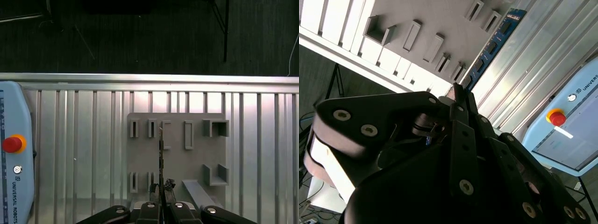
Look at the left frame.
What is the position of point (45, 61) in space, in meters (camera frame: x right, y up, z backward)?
(-0.676, 0.344, -1.197)

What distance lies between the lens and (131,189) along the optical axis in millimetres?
363

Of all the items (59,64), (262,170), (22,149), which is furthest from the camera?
(59,64)

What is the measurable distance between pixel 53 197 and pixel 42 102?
203mm

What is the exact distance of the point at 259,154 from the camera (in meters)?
0.399

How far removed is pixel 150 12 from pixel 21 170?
1.194m

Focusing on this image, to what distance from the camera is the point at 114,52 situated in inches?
47.29

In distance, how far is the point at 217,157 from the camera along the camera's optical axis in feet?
1.279

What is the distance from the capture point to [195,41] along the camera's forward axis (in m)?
1.215

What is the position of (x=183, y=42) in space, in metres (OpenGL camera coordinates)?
(0.227, 0.475, -1.213)

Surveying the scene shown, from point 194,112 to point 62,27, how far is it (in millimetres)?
1183

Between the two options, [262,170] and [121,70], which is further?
[121,70]

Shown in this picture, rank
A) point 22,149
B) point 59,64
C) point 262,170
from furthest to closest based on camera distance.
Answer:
1. point 59,64
2. point 262,170
3. point 22,149

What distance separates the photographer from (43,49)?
1.195 m

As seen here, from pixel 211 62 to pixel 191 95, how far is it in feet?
3.029

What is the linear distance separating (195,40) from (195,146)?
101.5 cm

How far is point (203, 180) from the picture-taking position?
0.386 m

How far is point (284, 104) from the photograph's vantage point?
15.88 inches

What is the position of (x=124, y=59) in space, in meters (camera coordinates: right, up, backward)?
(-0.155, 0.357, -1.201)

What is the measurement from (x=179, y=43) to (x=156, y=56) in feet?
0.580

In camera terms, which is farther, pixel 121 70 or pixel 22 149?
pixel 121 70

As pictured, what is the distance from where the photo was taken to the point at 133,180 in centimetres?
37.4
